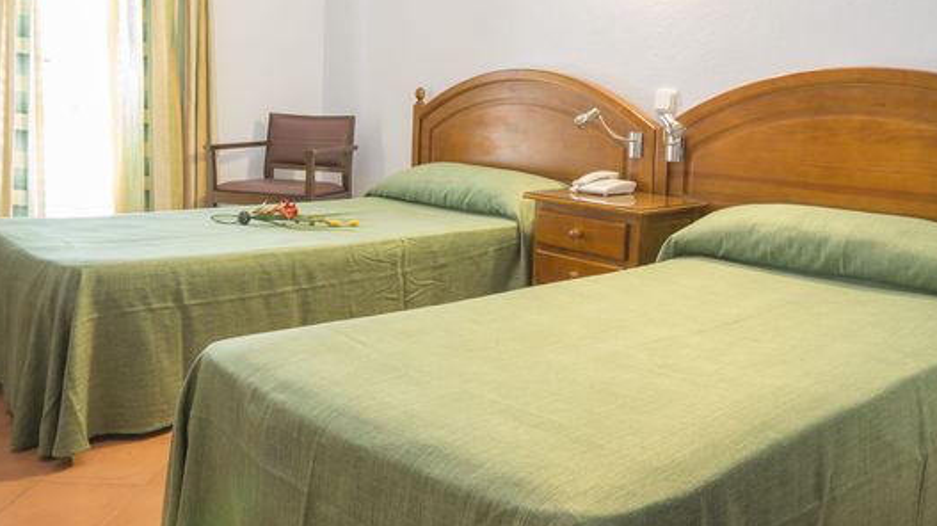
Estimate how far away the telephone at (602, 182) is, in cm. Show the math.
Edges: (571, 183), (636, 183)
Real size across the view: about 24.9 cm
Size in the image = 636 - 571 = 65 px
Focal length: about 860 px
Depth = focal length * real size / size in the image = 860 * 24.9 / 65 = 329.4 cm
